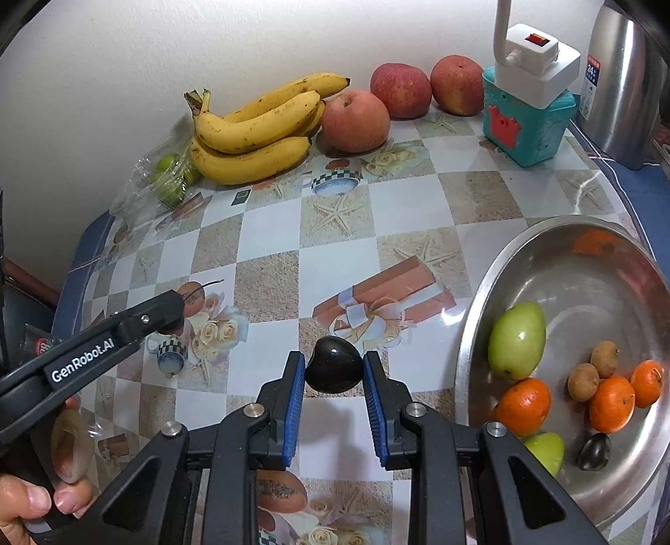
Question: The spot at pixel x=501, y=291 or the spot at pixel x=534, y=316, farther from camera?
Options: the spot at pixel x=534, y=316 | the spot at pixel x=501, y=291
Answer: the spot at pixel x=501, y=291

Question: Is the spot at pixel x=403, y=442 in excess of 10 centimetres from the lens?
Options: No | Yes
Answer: No

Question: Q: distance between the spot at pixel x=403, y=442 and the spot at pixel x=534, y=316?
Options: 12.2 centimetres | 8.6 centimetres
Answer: 12.2 centimetres

